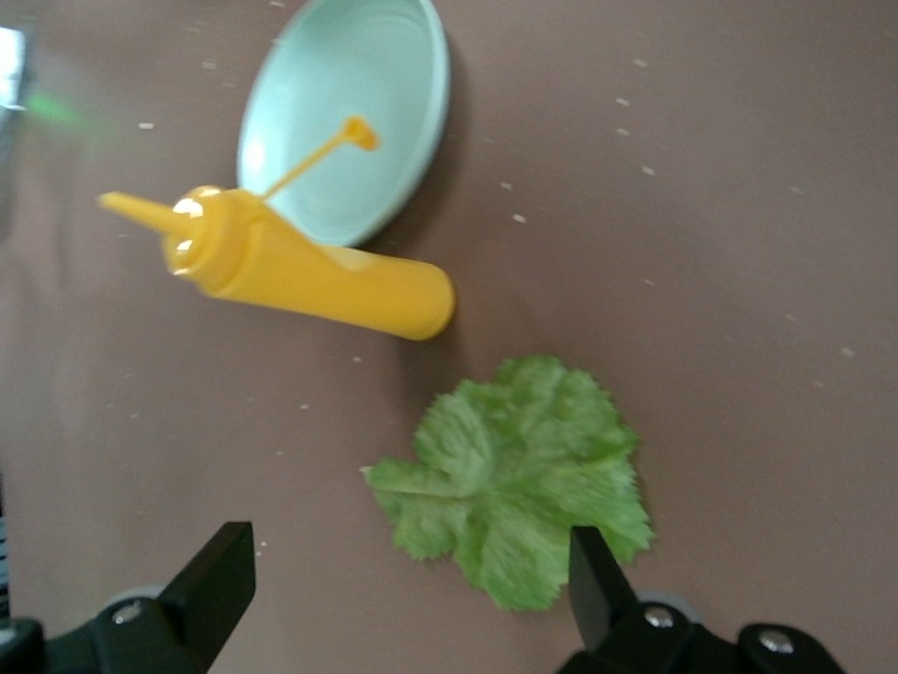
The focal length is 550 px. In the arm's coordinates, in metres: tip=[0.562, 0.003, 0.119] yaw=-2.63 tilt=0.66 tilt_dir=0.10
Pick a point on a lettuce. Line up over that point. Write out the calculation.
Lettuce: pixel (522, 452)
Spot straight below the gripper: (567, 490)
Error right in the image ≈ -0.024 m
Error up in the image ≈ 0.017 m
Image right, in the arm's axes = (cos(yaw), sin(yaw)) = (cos(-2.63), sin(-2.63)) = (-0.872, -0.490)
Image up, in the arm's axes = (-sin(yaw), cos(yaw)) = (0.490, -0.872)
Move = error right · image right + error up · image up = -0.024 · (-0.872, -0.490) + 0.017 · (0.490, -0.872) = (0.029, -0.003) m
Target = tip + move = (0.562, 0.003) + (0.029, -0.003) = (0.591, 0.000) m
Length of the move = √(0.029² + (-0.003)²) = 0.029 m
Already lined up (within 0.02 m)? 0.029 ≥ 0.02, so no
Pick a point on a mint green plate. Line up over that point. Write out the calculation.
Mint green plate: pixel (369, 59)
Spot straight below the gripper: (567, 490)
Error right in the image ≈ -0.142 m
Error up in the image ≈ 0.285 m
Image right, in the arm's axes = (cos(yaw), sin(yaw)) = (cos(-2.63), sin(-2.63)) = (-0.872, -0.490)
Image up, in the arm's axes = (-sin(yaw), cos(yaw)) = (0.490, -0.872)
Move = error right · image right + error up · image up = -0.142 · (-0.872, -0.490) + 0.285 · (0.490, -0.872) = (0.263, -0.179) m
Target = tip + move = (0.562, 0.003) + (0.263, -0.179) = (0.825, -0.176) m
Length of the move = √(0.263² + (-0.179)²) = 0.318 m
Already lined up (within 0.02 m)? 0.318 ≥ 0.02, so no
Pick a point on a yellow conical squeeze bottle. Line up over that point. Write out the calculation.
Yellow conical squeeze bottle: pixel (226, 242)
Spot straight below the gripper: (567, 490)
Error right in the image ≈ -0.074 m
Error up in the image ≈ 0.101 m
Image right, in the arm's axes = (cos(yaw), sin(yaw)) = (cos(-2.63), sin(-2.63)) = (-0.872, -0.490)
Image up, in the arm's axes = (-sin(yaw), cos(yaw)) = (0.490, -0.872)
Move = error right · image right + error up · image up = -0.074 · (-0.872, -0.490) + 0.101 · (0.490, -0.872) = (0.114, -0.052) m
Target = tip + move = (0.562, 0.003) + (0.114, -0.052) = (0.676, -0.049) m
Length of the move = √(0.114² + (-0.052)²) = 0.125 m
Already lined up (within 0.02 m)? 0.125 ≥ 0.02, so no
